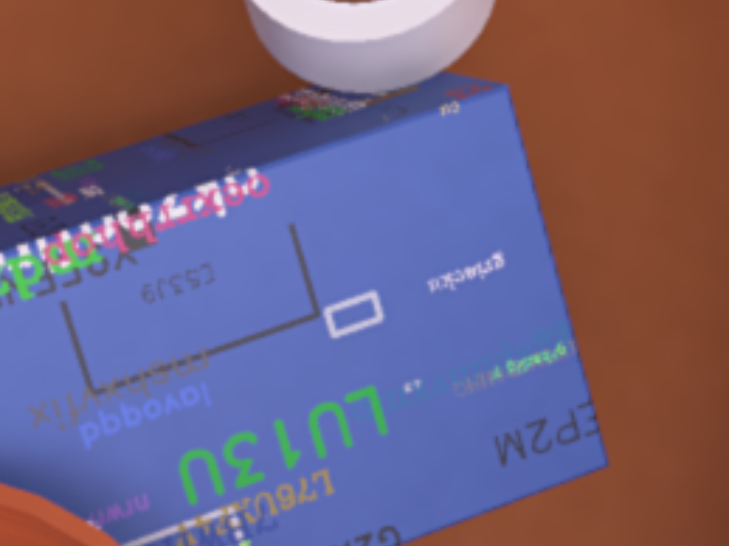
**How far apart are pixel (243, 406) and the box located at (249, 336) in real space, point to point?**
1.2 cm.

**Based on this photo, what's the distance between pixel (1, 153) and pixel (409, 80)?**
10.9 cm.

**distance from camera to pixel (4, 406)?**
38.0 cm.

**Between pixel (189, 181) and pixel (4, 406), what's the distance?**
4.9 cm.

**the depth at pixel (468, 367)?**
40.2 cm.

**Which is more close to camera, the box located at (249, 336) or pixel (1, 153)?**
The box located at (249, 336).

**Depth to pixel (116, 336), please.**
38.4 cm.

